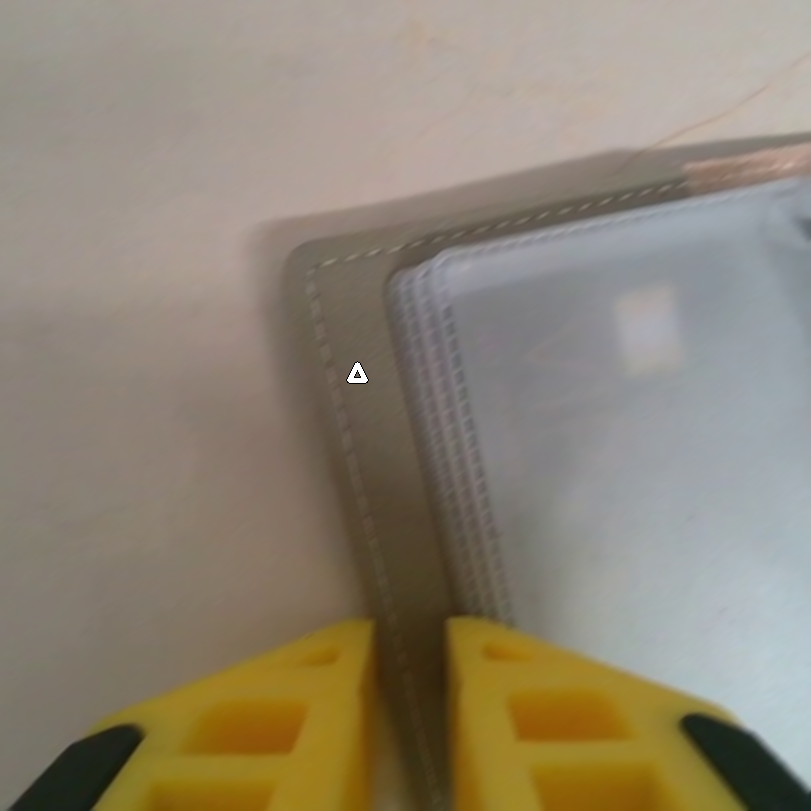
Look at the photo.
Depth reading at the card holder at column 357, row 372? The card holder at column 357, row 372 is at a depth of 9.2 cm.
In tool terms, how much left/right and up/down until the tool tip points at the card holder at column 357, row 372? To aim the arm at the card holder at column 357, row 372, jog it 0.7 cm left and 3.6 cm up.
